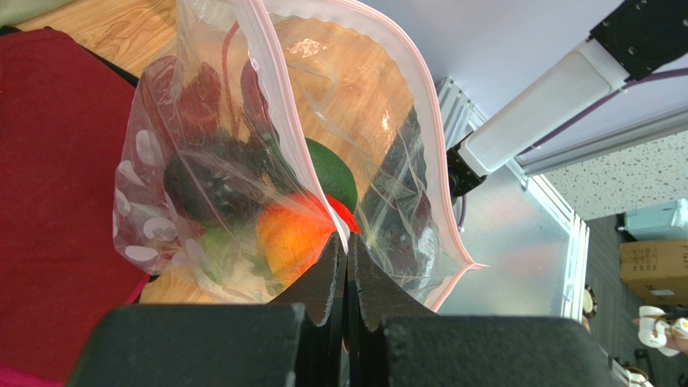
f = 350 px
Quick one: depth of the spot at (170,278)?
Maybe 36.7cm.
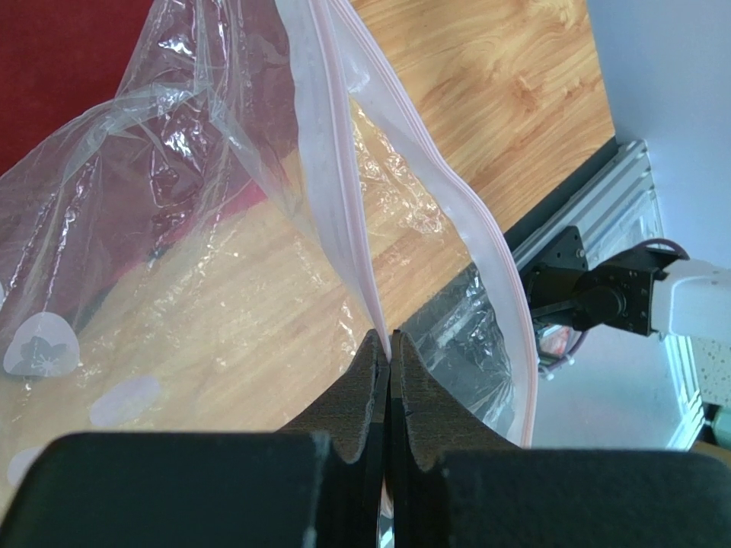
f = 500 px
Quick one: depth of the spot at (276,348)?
Maybe 37.4cm.
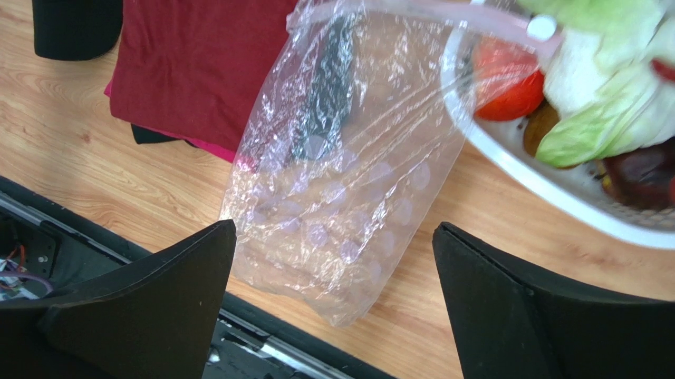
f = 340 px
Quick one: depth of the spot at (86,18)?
Maybe 45.4cm.
